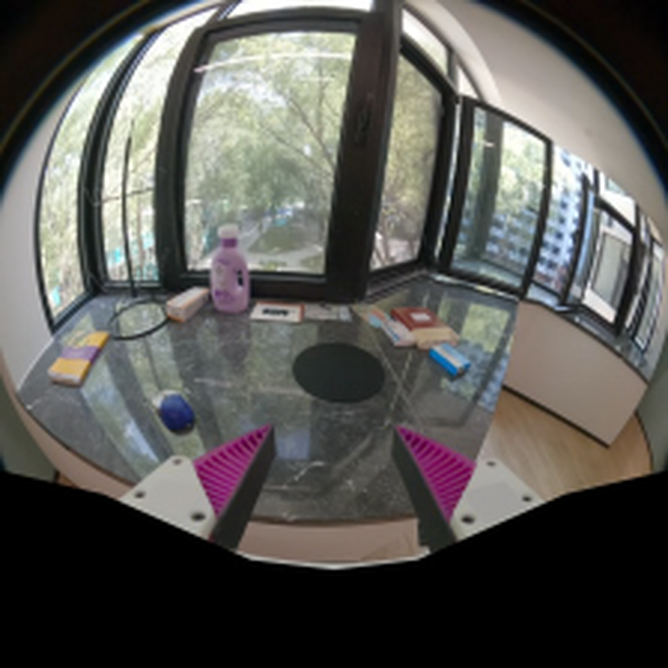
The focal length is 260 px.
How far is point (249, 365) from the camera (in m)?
0.592
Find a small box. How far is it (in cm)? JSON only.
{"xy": [186, 302], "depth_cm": 71.8}
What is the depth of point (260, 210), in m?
0.785
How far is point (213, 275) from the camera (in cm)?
74.0
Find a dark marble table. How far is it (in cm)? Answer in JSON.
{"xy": [284, 418], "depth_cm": 47.3}
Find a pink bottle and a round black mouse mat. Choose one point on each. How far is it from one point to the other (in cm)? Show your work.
Pink bottle: at (231, 269), depth ~ 72.2 cm
Round black mouse mat: at (335, 371), depth ~ 61.4 cm
Gap in the image plane ~ 41.8 cm
Depth gap = 72.2 - 61.4 = 10.8 cm
Distance = sqrt(gap in the image plane**2 + depth gap**2) = sqrt(41.8**2 + 10.8**2) = 43.2 cm
